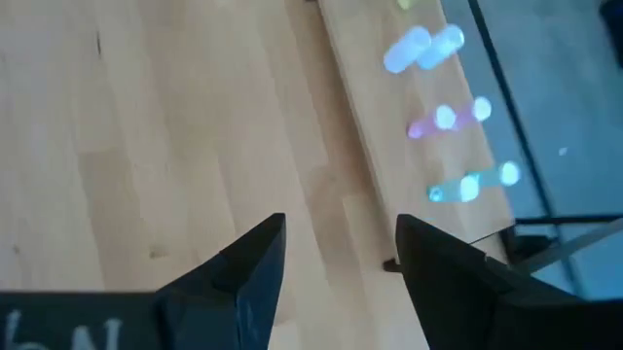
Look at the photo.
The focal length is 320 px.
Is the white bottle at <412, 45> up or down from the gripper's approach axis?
up
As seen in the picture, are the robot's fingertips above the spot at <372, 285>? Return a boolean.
true
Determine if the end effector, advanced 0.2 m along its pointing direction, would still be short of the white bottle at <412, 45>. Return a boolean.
true
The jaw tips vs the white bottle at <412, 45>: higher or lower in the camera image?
lower
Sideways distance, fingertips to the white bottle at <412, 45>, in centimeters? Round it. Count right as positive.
+11
